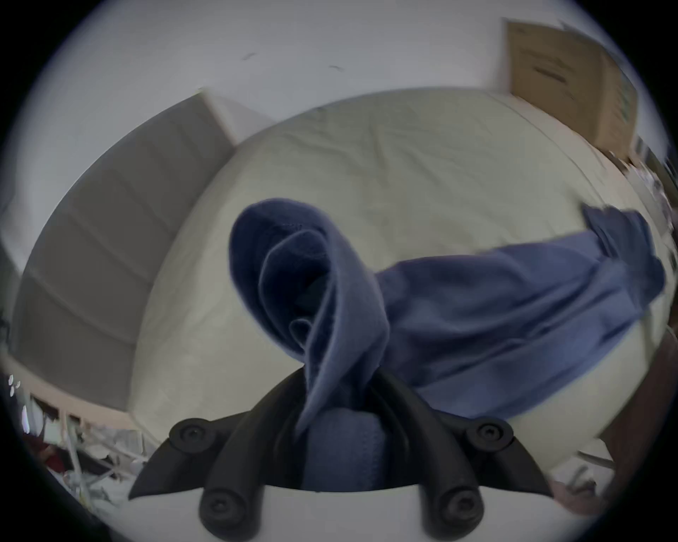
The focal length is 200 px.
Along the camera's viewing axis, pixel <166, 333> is 299 mm out.
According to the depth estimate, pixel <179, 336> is 276 mm from the camera.
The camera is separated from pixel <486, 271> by 161 mm.
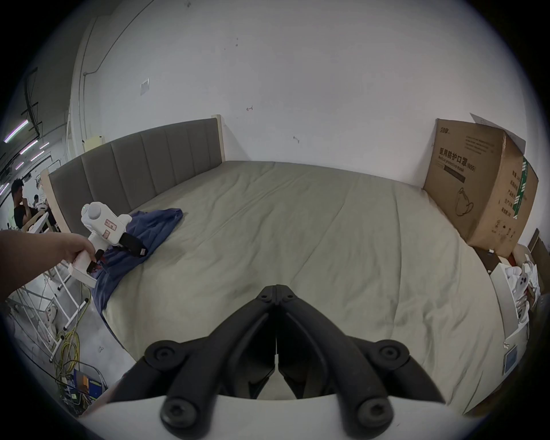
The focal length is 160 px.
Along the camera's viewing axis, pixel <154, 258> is 353 mm out.
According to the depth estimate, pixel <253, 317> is 72 mm from the camera.
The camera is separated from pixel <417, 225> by 445 mm.
